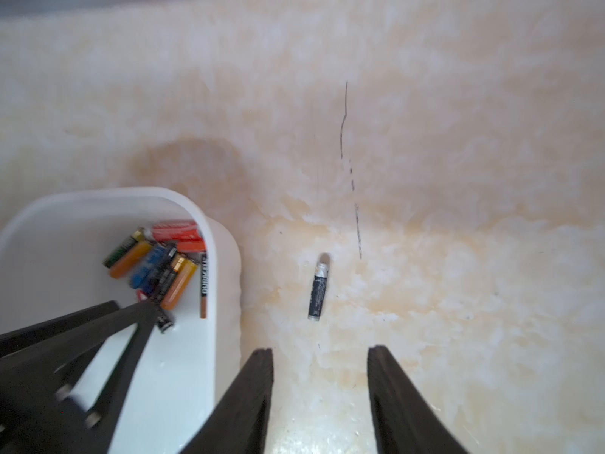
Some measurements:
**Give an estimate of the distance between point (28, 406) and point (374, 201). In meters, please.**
~0.224 m

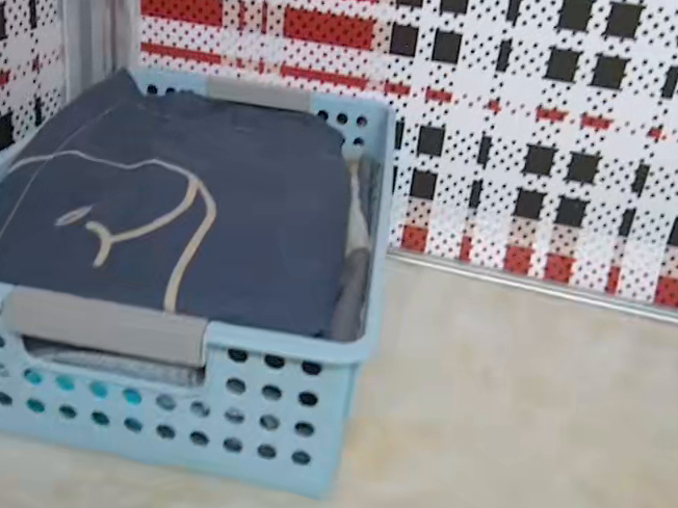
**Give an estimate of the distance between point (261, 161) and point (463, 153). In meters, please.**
~0.180 m

